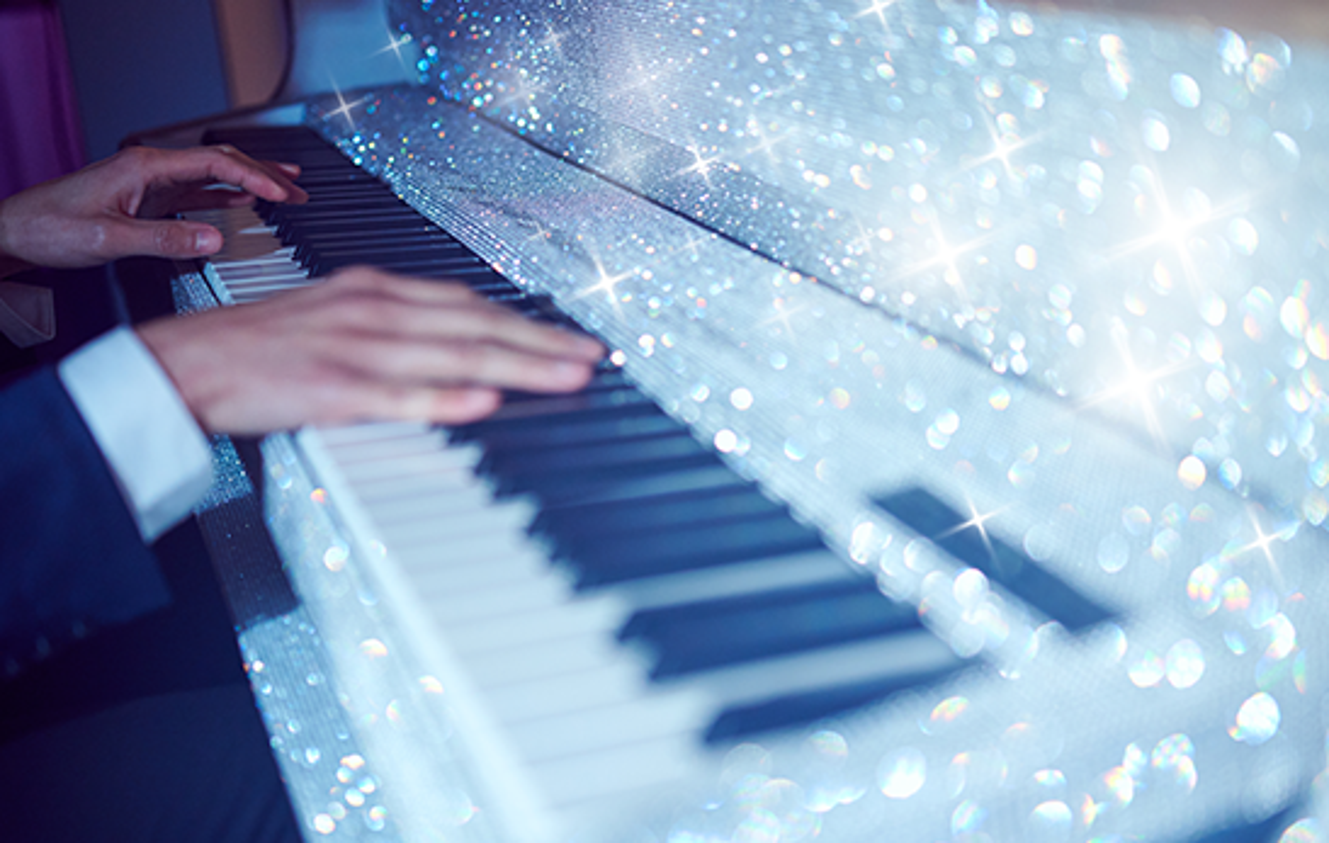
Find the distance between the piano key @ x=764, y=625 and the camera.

34.8 cm.

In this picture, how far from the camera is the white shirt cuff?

45.0 cm.

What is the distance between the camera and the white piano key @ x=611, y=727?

32.1 cm.

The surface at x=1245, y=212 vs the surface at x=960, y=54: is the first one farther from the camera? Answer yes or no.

No.

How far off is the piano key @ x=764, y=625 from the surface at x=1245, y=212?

19.7 cm.

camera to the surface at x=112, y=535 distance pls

42.1 cm.

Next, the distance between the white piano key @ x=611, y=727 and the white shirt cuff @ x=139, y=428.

24.3 cm.

